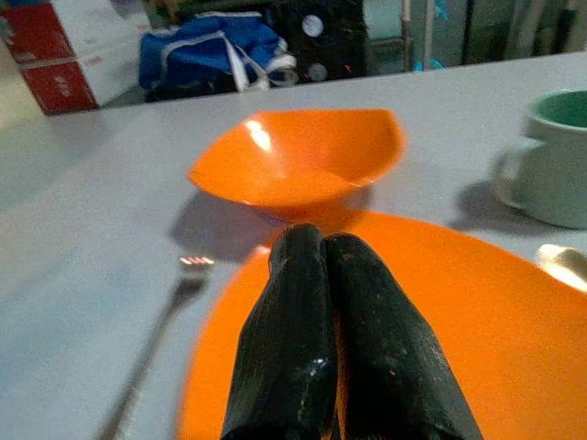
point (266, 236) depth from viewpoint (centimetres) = 29.6
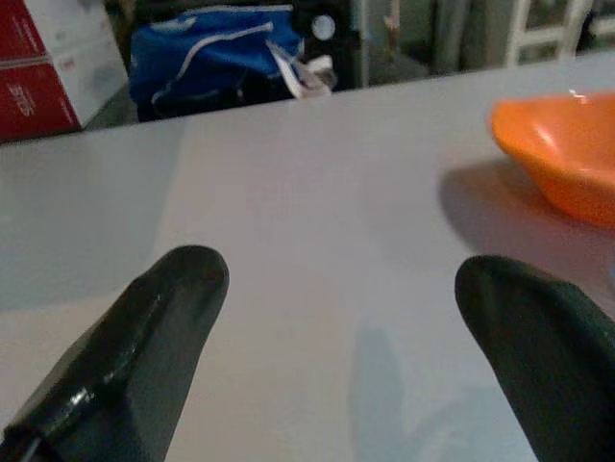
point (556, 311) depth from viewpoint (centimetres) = 6.8
